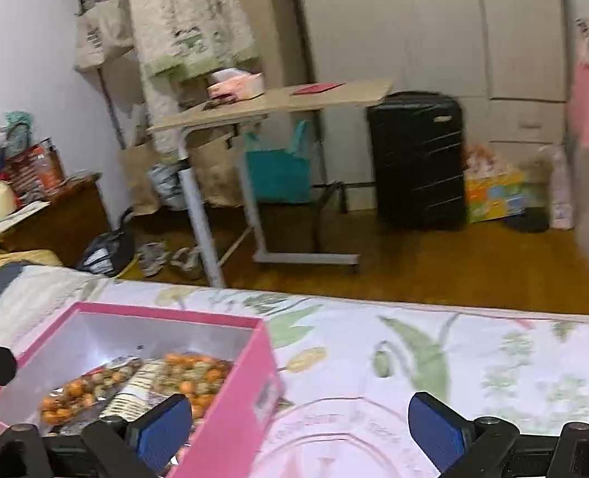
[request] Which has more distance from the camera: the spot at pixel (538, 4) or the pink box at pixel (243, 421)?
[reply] the spot at pixel (538, 4)
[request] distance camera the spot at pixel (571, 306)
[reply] about 1090 mm
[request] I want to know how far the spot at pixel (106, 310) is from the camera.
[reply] about 487 mm
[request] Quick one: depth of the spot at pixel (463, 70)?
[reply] about 1512 mm
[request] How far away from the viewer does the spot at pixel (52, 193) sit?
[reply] about 1236 mm
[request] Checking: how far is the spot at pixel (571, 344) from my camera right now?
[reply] about 414 mm
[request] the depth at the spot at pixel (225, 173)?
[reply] about 1641 mm
